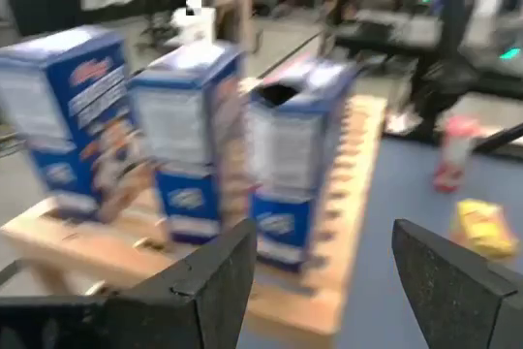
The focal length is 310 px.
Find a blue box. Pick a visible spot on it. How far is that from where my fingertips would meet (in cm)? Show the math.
Where the fingertips would meet: at (326, 232), depth ≈ 11.0 cm
Blue box: at (297, 102), depth ≈ 14.1 cm
Forward = object depth - fingertip depth = 14.1 - 11.0 = 3.1 cm
Right of the fingertips ≈ -1.0 cm
Down from the fingertips ≈ -5.3 cm
Total distance = sqrt(forward^2 + right^2 + down^2) = sqrt(3.1^2 + (-1.0)^2 + (-5.3)^2) = 6.2 cm
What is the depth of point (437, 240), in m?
0.086
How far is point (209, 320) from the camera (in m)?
0.065
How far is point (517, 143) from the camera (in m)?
0.733
